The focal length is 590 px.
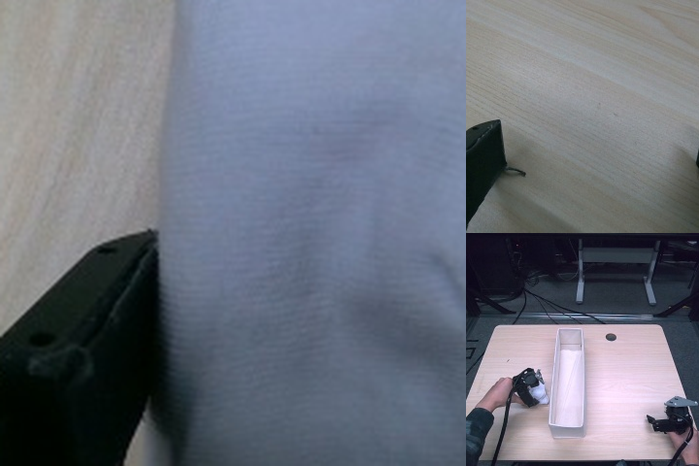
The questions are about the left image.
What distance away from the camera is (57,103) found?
125 mm

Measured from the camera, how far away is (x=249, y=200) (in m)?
0.08

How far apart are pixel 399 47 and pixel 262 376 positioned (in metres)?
0.05

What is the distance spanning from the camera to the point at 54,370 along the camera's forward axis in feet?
0.22

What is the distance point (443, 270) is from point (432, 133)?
1.8 cm

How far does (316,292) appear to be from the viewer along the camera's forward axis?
3.04 inches

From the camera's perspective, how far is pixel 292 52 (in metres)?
0.08

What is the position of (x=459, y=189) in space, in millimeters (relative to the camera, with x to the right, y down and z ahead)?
(28, -5, 70)

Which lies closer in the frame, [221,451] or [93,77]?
[221,451]

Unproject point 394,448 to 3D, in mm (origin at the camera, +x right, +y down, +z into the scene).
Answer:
(21, 28, 74)

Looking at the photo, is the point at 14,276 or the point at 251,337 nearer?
the point at 251,337

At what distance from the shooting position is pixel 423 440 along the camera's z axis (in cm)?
7.3

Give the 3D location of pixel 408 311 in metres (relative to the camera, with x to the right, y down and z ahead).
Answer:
(0.022, 0.010, 0.072)

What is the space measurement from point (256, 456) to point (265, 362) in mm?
13

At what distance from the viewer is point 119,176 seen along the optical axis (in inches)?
4.81

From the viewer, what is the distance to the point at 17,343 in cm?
7.1

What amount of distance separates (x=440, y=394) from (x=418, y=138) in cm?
3.3

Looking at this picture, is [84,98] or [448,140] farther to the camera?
[84,98]

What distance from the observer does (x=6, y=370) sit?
6.9 cm

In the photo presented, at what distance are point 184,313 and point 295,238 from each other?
0.063 ft

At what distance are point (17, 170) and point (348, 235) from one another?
8.1cm
